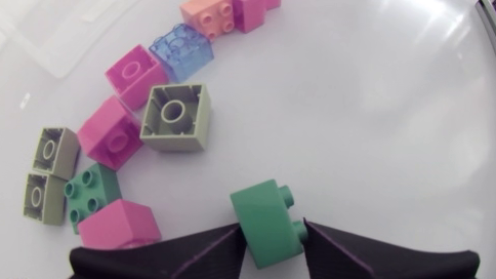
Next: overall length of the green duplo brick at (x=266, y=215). About 3.1cm.
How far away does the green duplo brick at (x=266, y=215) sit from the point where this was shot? About 8.6cm.
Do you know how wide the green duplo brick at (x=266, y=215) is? About 1.9cm.
